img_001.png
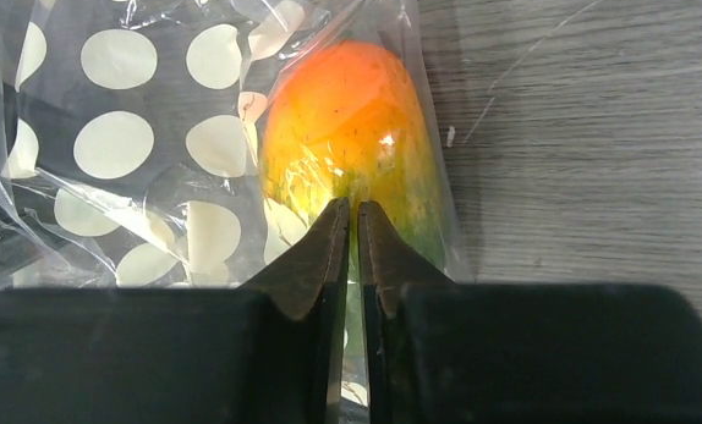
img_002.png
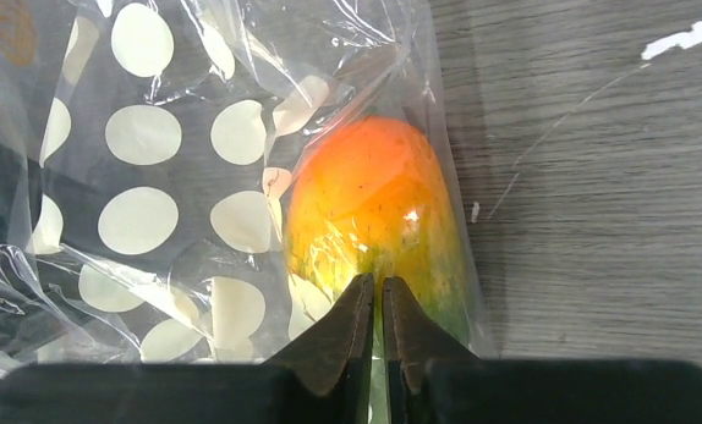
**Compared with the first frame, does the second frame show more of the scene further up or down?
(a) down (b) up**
(b) up

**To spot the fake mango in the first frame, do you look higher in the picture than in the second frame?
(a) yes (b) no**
(a) yes

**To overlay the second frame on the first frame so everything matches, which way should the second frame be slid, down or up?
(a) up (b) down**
(a) up

